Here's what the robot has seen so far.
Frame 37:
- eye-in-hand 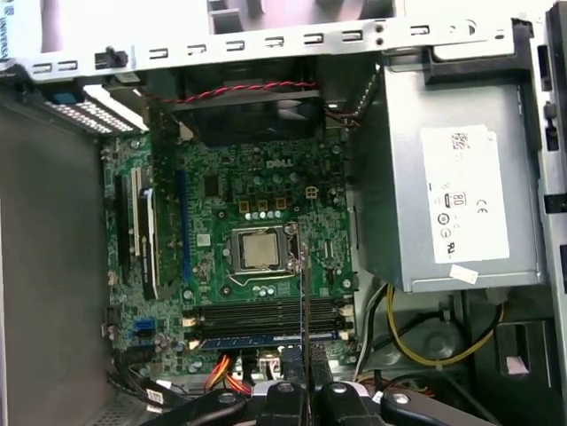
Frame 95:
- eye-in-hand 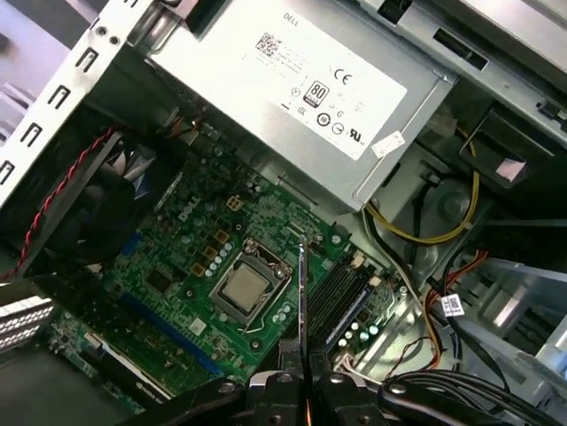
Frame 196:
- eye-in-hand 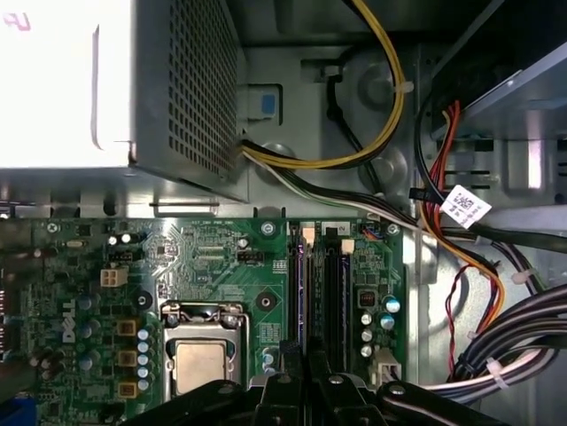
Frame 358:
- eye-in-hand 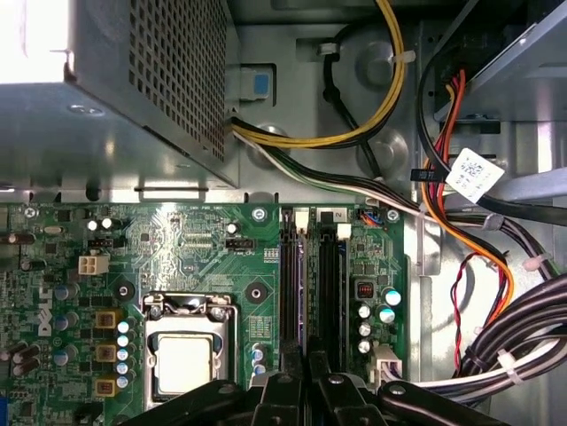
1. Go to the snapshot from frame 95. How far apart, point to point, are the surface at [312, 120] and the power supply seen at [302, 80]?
2.0 cm
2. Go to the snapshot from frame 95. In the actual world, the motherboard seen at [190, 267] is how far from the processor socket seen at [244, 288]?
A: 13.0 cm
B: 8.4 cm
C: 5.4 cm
C
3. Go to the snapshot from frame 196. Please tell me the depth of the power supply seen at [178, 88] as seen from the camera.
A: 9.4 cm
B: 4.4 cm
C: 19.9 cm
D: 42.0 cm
A
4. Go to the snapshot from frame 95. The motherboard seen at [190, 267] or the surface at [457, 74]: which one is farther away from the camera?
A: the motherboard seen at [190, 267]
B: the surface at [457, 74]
A
